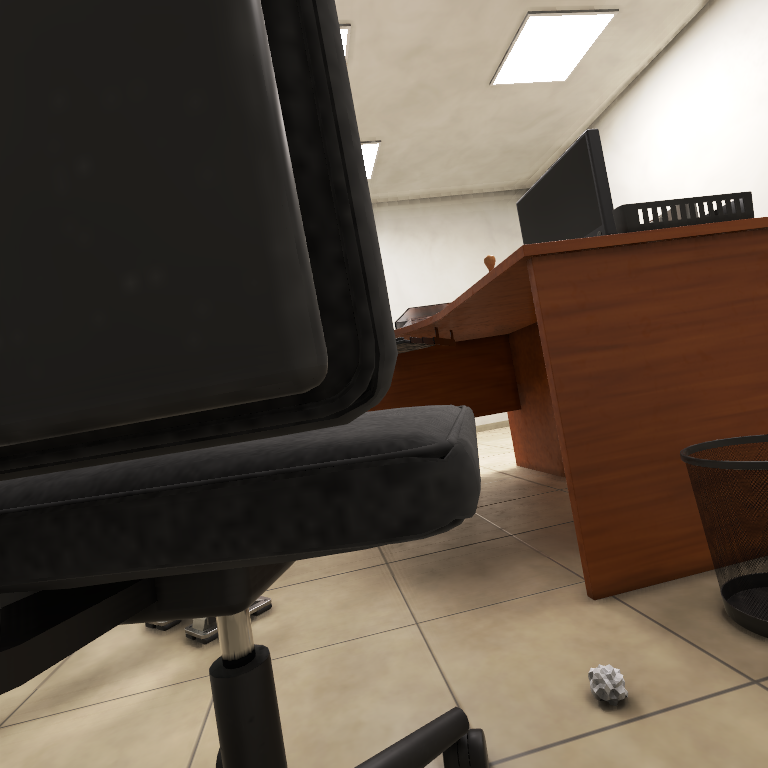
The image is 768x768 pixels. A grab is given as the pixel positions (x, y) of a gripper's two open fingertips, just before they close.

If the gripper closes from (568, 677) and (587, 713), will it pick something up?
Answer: No

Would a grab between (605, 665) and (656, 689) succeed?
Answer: No

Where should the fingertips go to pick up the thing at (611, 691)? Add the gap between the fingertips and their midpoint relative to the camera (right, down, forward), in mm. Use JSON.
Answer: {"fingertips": [[584, 677], [635, 704]], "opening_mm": 81, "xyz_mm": [322, 438, 658]}

